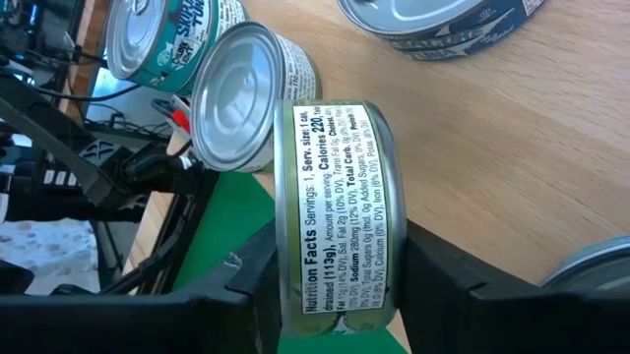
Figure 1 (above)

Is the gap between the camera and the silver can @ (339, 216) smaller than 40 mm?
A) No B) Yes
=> A
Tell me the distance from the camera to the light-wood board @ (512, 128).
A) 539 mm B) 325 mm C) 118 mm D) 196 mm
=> C
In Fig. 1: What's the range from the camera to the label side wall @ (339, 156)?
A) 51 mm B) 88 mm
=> B
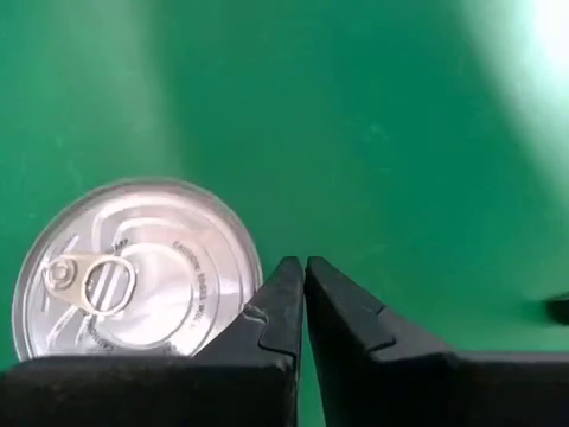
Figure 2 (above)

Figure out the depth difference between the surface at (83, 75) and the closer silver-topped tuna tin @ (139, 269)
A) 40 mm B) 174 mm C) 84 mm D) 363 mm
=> A
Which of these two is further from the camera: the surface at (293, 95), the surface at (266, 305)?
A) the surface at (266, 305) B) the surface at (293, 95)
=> B
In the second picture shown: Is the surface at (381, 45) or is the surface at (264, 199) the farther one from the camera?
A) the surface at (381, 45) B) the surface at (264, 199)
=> A
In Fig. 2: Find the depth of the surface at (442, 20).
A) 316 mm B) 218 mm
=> B
